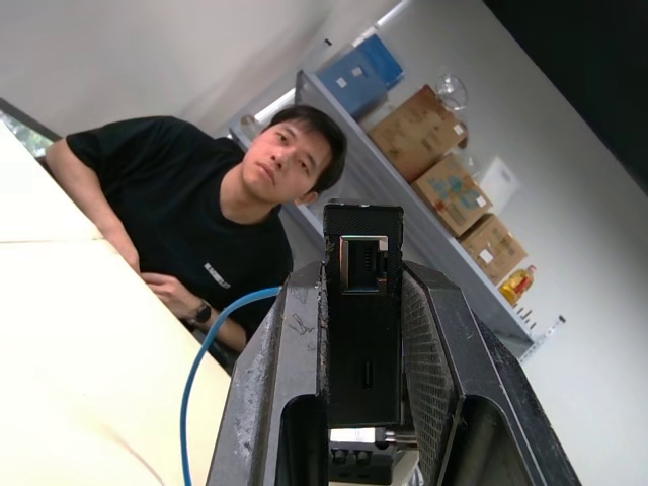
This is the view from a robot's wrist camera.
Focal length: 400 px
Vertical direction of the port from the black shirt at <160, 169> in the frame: down
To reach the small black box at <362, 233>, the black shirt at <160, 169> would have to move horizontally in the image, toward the right.
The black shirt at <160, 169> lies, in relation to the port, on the left side of it in the image.
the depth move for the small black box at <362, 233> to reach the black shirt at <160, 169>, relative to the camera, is farther
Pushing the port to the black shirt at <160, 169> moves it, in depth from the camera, farther
